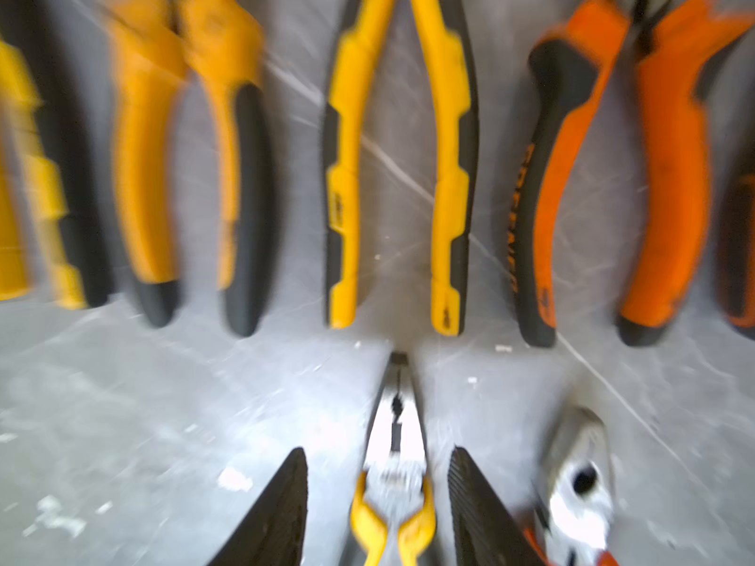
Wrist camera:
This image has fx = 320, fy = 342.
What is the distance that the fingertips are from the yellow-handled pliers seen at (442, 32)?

around 12.3 centimeters

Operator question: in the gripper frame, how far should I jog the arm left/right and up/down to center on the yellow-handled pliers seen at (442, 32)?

right 2.0 centimeters and up 10.8 centimeters

